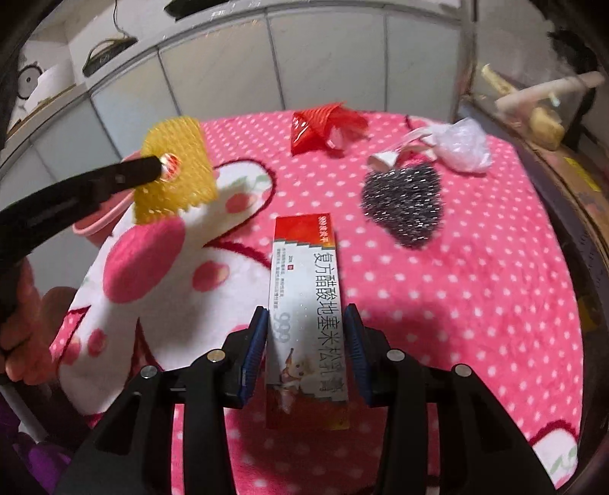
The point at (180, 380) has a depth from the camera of 2.5 inches.
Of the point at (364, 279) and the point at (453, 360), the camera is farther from the point at (364, 279).
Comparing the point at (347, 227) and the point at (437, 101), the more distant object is the point at (437, 101).
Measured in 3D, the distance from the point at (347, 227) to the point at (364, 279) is 1.9 inches.
